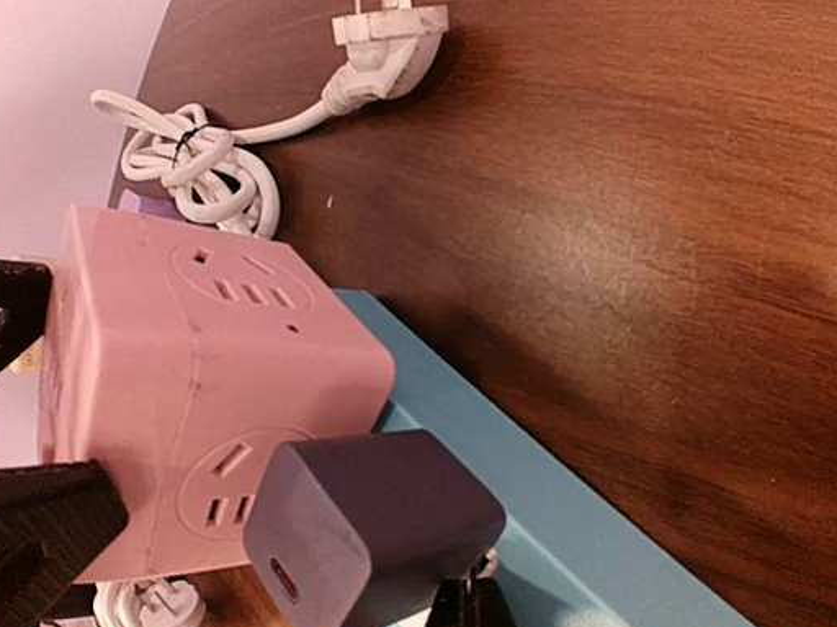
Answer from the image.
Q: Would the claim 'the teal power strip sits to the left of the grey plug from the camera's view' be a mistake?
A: yes
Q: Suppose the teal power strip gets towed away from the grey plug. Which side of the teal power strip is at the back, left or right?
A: left
